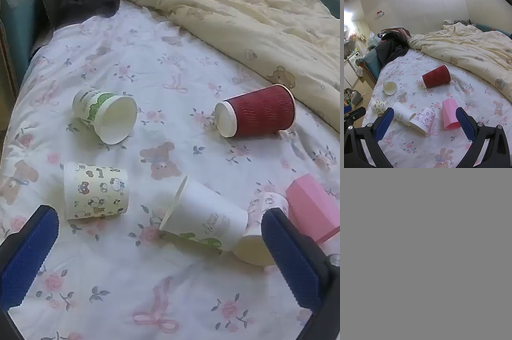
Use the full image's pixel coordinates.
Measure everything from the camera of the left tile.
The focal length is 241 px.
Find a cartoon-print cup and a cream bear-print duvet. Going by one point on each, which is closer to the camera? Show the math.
Cartoon-print cup: at (95, 192), depth ≈ 24.0 cm
Cream bear-print duvet: at (334, 46), depth ≈ 62.8 cm
Depths: 24.0 < 62.8
Closer: cartoon-print cup
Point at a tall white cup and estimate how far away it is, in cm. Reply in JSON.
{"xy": [206, 221], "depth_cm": 23.1}
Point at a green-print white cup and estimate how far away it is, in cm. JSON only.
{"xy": [104, 118], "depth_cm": 31.8}
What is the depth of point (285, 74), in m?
0.468
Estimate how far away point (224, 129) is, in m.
0.386
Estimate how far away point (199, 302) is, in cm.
22.0
